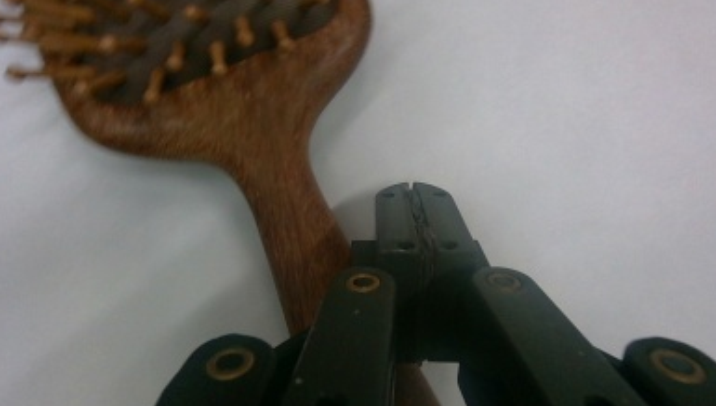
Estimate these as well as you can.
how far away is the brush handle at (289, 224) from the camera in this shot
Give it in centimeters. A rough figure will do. approximately 8 cm
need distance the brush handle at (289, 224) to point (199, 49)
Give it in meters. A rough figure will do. approximately 0.04 m
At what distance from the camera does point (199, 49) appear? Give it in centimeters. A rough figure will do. approximately 9 cm
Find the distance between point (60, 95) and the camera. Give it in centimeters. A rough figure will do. approximately 9 cm
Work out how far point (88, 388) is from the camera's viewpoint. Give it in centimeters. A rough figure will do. approximately 11 cm
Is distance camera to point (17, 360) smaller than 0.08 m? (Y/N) N
